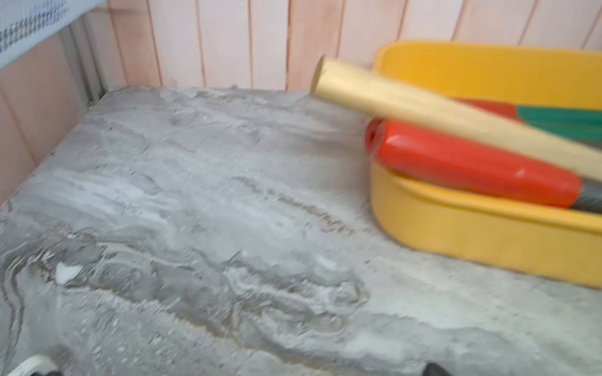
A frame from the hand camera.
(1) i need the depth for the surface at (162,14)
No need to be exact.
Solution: 17 in
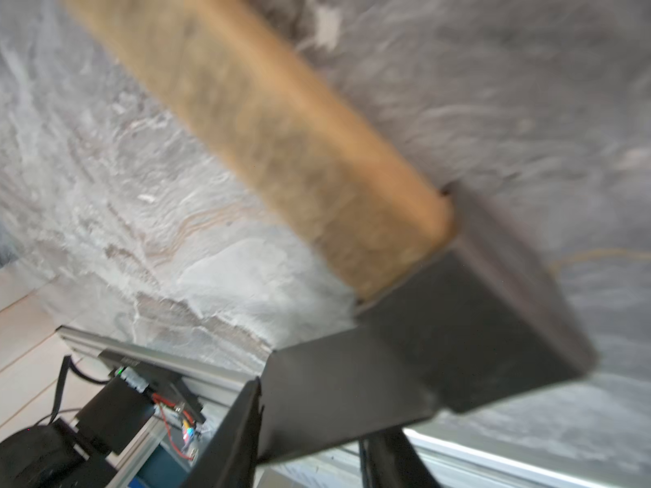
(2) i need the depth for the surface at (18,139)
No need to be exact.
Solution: 6 in
